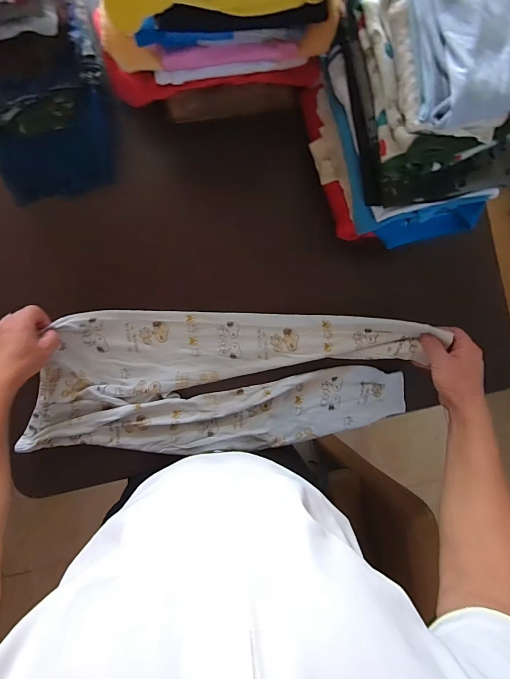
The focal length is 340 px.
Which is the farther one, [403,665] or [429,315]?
[429,315]

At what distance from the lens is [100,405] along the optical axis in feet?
1.974

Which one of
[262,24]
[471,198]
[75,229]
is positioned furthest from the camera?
[75,229]

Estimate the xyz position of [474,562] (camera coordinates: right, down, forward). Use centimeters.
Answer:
(24.5, 25.0, 41.3)

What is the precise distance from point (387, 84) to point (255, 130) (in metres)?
0.448

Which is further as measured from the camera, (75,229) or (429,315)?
(429,315)

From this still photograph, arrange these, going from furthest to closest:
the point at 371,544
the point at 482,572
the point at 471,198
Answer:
the point at 371,544, the point at 471,198, the point at 482,572

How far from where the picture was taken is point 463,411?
1.678 ft

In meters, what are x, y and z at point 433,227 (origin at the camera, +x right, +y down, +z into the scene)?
(0.298, -0.191, 0.586)

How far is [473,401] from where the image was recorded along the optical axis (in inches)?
19.76

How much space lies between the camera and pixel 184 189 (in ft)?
2.695

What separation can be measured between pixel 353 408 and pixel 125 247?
2.007ft

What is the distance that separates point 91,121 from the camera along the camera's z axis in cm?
60.2

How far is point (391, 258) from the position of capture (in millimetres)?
842

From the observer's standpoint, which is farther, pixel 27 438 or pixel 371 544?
pixel 371 544

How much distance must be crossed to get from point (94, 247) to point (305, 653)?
2.419 ft

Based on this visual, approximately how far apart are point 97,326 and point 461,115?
58.9cm

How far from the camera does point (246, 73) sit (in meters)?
0.551

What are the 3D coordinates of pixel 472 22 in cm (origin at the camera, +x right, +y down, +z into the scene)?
(21.7, -31.9, 34.3)

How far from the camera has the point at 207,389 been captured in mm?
634

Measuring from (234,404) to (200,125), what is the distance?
632 mm

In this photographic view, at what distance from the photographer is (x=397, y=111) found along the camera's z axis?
0.429 metres

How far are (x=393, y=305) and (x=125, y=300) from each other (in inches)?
25.81
